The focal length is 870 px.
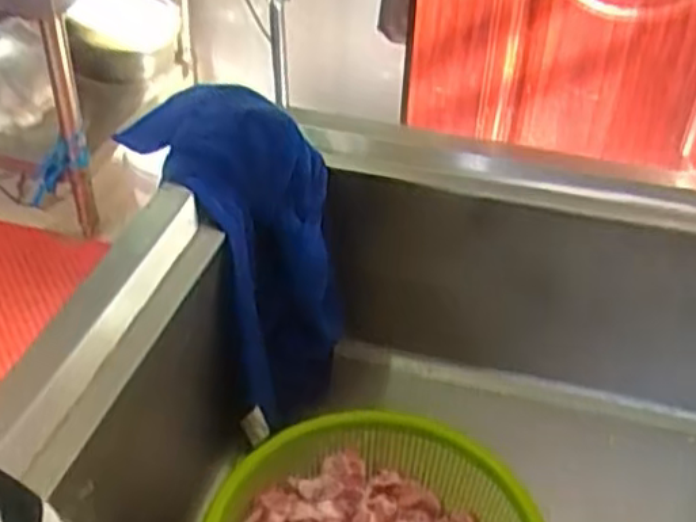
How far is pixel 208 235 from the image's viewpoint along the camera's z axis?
802 mm

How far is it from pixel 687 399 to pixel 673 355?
58 millimetres

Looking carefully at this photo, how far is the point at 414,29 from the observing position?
68.88 inches

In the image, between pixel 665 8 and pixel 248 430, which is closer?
pixel 248 430

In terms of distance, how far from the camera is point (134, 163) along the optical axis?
5.909 feet

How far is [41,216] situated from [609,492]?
1.53m

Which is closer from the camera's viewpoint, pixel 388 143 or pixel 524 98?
pixel 388 143

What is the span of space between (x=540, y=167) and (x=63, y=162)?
4.122 feet

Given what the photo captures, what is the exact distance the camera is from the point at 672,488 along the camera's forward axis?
2.896ft

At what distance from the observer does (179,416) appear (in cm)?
95.3

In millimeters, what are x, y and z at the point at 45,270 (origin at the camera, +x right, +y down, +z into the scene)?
(-666, 21, 1926)

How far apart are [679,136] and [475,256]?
3.435 ft

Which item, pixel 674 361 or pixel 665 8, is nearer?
pixel 674 361

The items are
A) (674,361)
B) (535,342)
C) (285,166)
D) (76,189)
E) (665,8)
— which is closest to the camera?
(285,166)

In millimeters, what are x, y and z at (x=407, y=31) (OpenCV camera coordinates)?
(122, -468, 1778)

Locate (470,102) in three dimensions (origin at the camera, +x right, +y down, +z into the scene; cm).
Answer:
(24.3, -31.6, 173.5)

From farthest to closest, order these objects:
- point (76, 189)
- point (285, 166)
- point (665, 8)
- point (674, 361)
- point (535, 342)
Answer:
point (76, 189) → point (665, 8) → point (535, 342) → point (674, 361) → point (285, 166)

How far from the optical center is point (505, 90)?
1.74 metres

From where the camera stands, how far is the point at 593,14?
160.0cm

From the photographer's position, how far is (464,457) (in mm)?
802

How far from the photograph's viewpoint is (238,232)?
2.713 feet

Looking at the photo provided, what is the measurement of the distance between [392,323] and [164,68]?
113.8 cm

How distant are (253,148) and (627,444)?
1.634ft
